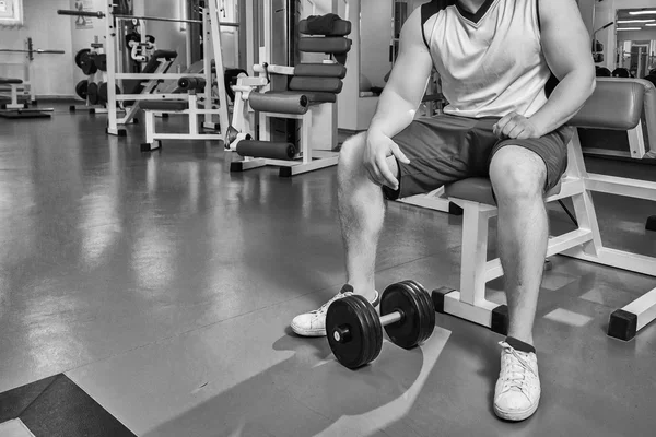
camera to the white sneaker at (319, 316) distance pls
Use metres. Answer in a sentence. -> Measured from the camera, the white sneaker at (319, 316) is 2.84 metres away.
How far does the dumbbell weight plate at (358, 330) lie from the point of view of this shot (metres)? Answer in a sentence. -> The dumbbell weight plate at (358, 330) lies at roughly 2.54 metres from the camera.
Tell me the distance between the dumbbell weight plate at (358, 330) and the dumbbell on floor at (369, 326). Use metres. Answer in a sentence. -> The dumbbell on floor at (369, 326) lies at a distance from the dumbbell weight plate at (358, 330) of about 0.03 metres.
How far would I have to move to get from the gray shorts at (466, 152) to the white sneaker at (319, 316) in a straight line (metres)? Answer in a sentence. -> The white sneaker at (319, 316) lies at a distance from the gray shorts at (466, 152) of about 0.63 metres.
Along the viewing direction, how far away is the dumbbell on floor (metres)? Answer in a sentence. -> The camera sees the dumbbell on floor at a depth of 2.53 metres.
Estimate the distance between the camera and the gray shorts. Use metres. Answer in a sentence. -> Looking through the camera, the gray shorts are about 2.82 metres away.
